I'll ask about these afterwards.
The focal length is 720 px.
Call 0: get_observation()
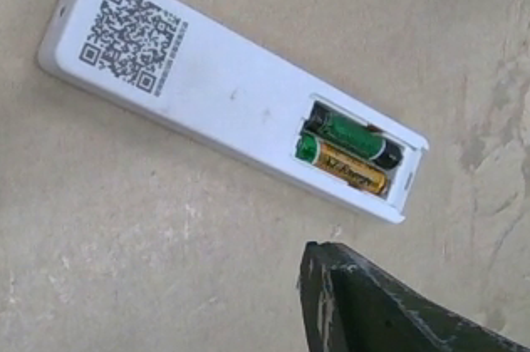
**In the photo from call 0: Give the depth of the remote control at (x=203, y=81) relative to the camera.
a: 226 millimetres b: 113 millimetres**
a

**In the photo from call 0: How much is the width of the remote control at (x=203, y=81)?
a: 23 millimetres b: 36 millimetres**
b

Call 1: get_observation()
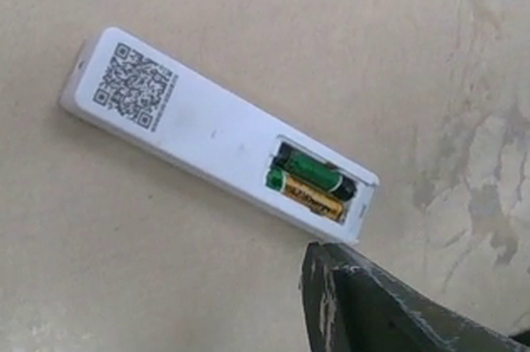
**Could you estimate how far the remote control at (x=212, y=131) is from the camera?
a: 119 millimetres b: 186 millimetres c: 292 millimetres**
c

